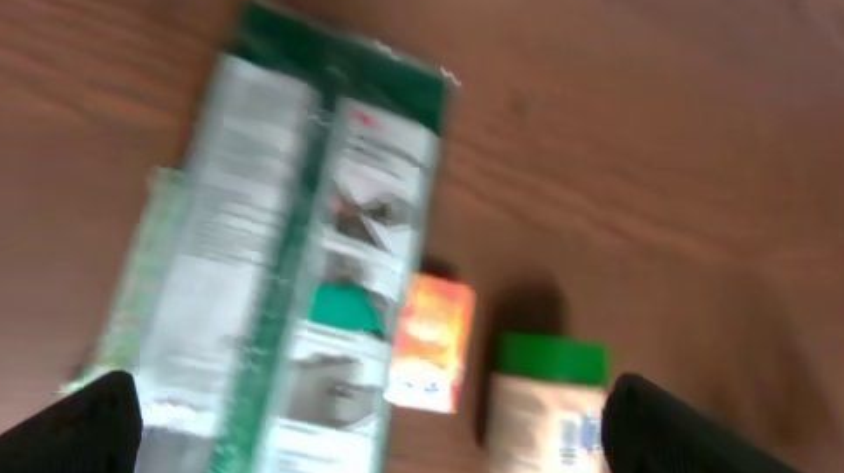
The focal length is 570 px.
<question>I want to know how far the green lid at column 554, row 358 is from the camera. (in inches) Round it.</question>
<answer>13 in</answer>
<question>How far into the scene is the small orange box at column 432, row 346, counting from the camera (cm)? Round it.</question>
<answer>33 cm</answer>
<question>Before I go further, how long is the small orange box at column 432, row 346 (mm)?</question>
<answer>73 mm</answer>
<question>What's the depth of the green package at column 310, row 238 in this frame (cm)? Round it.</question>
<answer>30 cm</answer>
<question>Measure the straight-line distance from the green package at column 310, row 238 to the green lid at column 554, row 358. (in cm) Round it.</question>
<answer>15 cm</answer>
